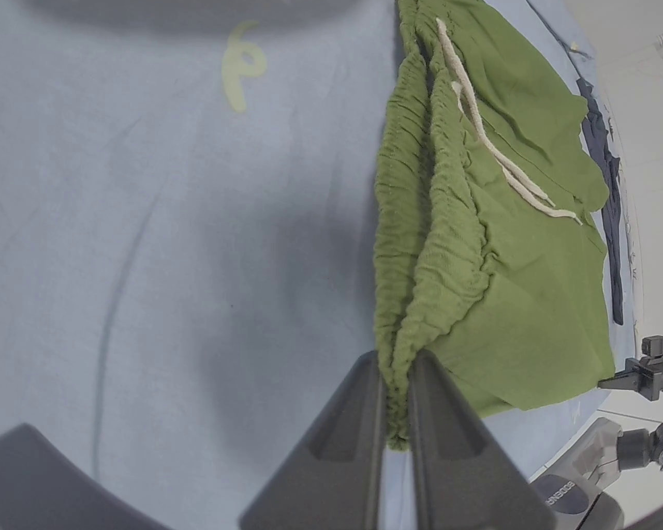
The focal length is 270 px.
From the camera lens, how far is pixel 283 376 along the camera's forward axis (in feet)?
0.369

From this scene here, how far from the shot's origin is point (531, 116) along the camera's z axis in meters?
0.177

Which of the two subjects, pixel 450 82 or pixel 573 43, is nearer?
pixel 450 82

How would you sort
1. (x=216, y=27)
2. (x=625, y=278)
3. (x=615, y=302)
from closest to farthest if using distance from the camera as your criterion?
1. (x=216, y=27)
2. (x=615, y=302)
3. (x=625, y=278)

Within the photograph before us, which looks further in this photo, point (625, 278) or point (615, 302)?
point (625, 278)

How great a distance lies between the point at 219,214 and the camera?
0.104 m

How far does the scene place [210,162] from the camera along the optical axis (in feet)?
0.334

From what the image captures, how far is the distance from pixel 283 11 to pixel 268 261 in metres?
0.136

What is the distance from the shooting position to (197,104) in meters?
0.098

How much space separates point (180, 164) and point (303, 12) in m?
0.113

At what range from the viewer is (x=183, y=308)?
9.8cm

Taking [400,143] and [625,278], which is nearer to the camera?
[400,143]

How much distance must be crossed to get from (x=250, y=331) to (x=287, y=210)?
52 millimetres

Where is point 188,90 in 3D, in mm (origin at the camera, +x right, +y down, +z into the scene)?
(-65, -70, 96)

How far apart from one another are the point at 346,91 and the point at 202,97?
7.5cm

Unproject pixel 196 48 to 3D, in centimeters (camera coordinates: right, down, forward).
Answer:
(-6.8, -9.3, 9.5)

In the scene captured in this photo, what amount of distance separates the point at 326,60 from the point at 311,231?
9.6 cm

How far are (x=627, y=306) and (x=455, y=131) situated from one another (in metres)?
0.920

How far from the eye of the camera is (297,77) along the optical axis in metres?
0.116

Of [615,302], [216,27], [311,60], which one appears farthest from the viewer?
[615,302]

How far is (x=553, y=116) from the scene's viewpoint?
0.189 m

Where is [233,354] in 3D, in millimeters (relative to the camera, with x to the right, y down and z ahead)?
(-39, 35, 105)

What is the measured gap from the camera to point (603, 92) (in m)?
0.642
